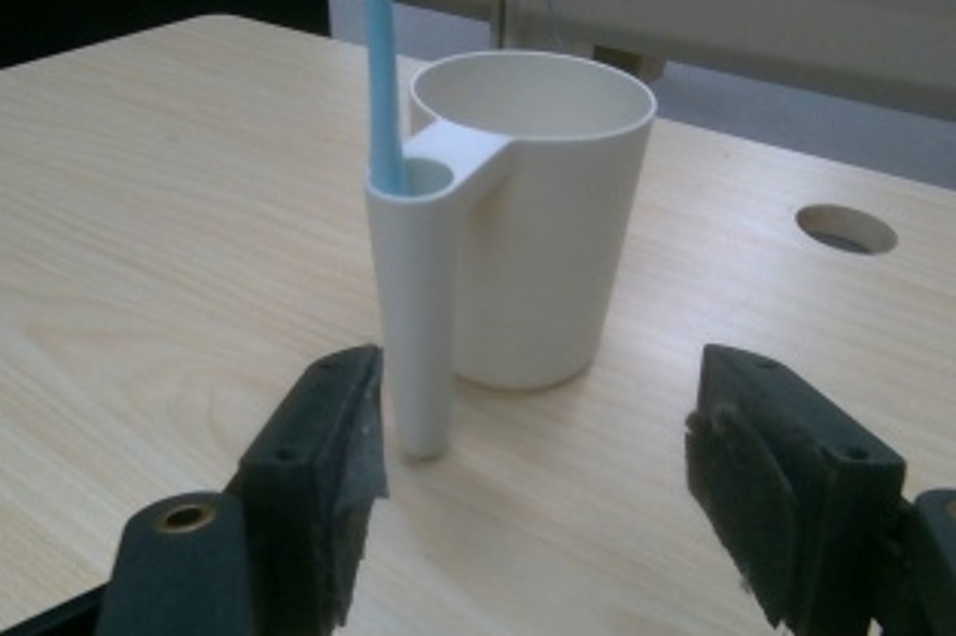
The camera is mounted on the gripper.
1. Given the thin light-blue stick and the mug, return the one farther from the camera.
Probably the mug.
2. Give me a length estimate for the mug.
Approximately 14.0cm.
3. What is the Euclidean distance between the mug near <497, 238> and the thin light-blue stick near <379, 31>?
7.1cm
